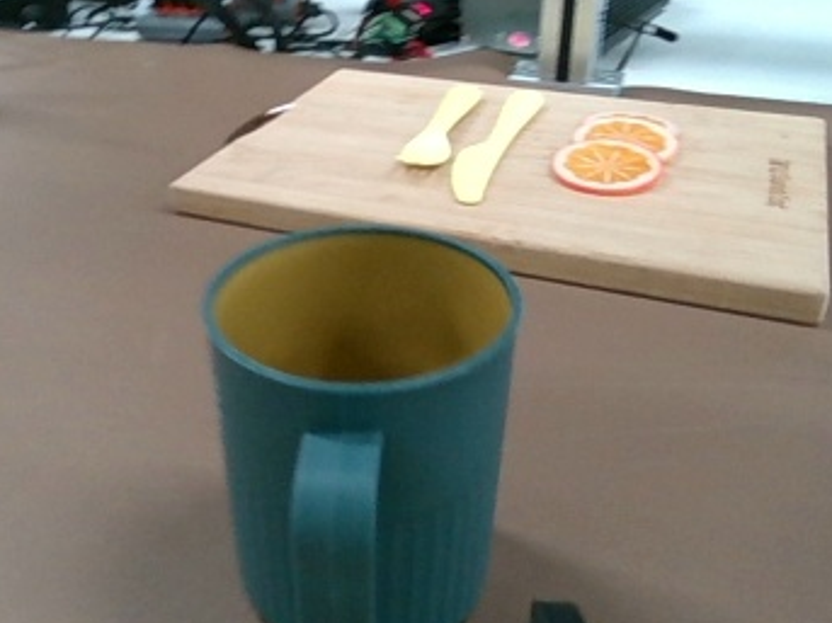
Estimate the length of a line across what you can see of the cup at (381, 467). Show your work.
Actual span: about 7.0 cm
Edge pixels: (226, 467), (498, 467)
Span in pixels = 498 - 226 = 272 px
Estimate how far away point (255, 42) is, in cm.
85.6
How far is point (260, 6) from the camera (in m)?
0.899
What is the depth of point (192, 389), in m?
0.378
